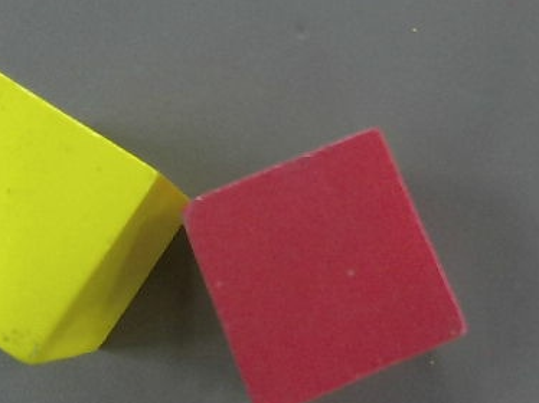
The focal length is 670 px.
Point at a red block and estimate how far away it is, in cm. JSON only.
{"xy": [327, 284], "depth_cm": 14.5}
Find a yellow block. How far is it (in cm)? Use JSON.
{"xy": [23, 222], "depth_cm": 14.8}
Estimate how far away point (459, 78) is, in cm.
20.7
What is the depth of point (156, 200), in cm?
16.1
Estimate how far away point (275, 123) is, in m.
0.20
